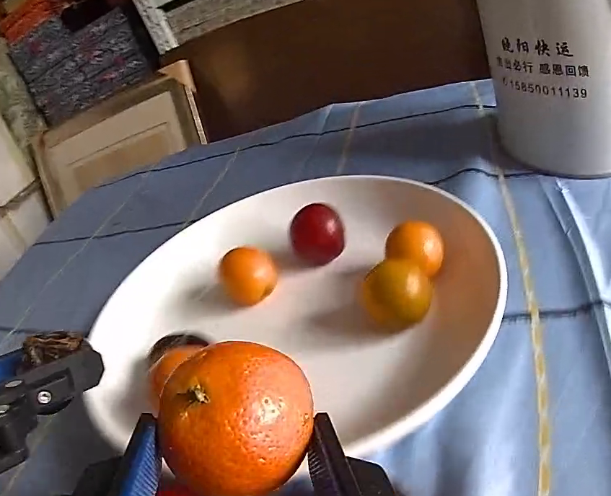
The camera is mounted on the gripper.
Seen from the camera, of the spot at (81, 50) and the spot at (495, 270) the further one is the spot at (81, 50).
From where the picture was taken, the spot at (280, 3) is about 108 cm away.
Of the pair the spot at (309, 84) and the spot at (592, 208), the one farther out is the spot at (309, 84).
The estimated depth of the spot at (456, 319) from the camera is 23 cm.
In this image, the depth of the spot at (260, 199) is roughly 37 cm.
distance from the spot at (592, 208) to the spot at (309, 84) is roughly 96 cm
